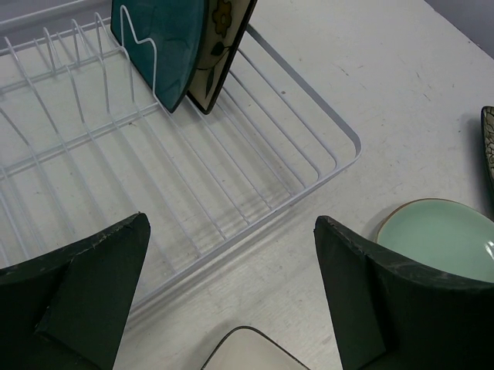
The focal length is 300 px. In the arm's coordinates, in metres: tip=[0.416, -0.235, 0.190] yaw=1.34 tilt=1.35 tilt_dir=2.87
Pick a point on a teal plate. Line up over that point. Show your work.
Teal plate: pixel (174, 23)
Going straight down, the gripper lands at: (208, 281)
Error right in the image ≈ -0.052 m
Error up in the image ≈ 0.223 m
Image right, in the arm's axes = (cos(yaw), sin(yaw)) = (cos(1.34), sin(1.34)) = (0.229, 0.973)
Image up, in the arm's axes = (-sin(yaw), cos(yaw)) = (-0.973, 0.229)
Move = error right × image right + error up × image up = -0.052 × (0.229, 0.973) + 0.223 × (-0.973, 0.229) = (-0.229, 0.000) m
New position = tip + move = (0.416, -0.235) + (-0.229, 0.000) = (0.187, -0.235) m
Length of the move = √((-0.229)² + 0.000²) = 0.229 m
Lined up already (within 0.02 m)? 0.229 ≥ 0.02, so no
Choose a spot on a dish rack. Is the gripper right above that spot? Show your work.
Dish rack: pixel (95, 154)
Going straight down, the gripper lands at: (208, 281)
Error right in the image ≈ -0.135 m
Error up in the image ≈ 0.135 m
Image right, in the arm's axes = (cos(yaw), sin(yaw)) = (cos(1.34), sin(1.34)) = (0.229, 0.973)
Image up, in the arm's axes = (-sin(yaw), cos(yaw)) = (-0.973, 0.229)
Move = error right × image right + error up × image up = -0.135 × (0.229, 0.973) + 0.135 × (-0.973, 0.229) = (-0.162, -0.100) m
New position = tip + move = (0.416, -0.235) + (-0.162, -0.100) = (0.254, -0.335) m
Length of the move = √((-0.162)² + (-0.100)²) = 0.190 m
Lined up (within 0.02 m)? 0.190 ≥ 0.02, so no
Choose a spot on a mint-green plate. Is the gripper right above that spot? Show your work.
Mint-green plate: pixel (443, 234)
Going straight down, the gripper lands at: (208, 281)
Error right in the image ≈ 0.282 m
Error up in the image ≈ 0.061 m
Image right, in the arm's axes = (cos(yaw), sin(yaw)) = (cos(1.34), sin(1.34)) = (0.229, 0.973)
Image up, in the arm's axes = (-sin(yaw), cos(yaw)) = (-0.973, 0.229)
Move = error right × image right + error up × image up = 0.282 × (0.229, 0.973) + 0.061 × (-0.973, 0.229) = (0.005, 0.288) m
New position = tip + move = (0.416, -0.235) + (0.005, 0.288) = (0.421, 0.053) m
Length of the move = √(0.005² + 0.288²) = 0.288 m
Lined up (within 0.02 m)? 0.288 ≥ 0.02, so no
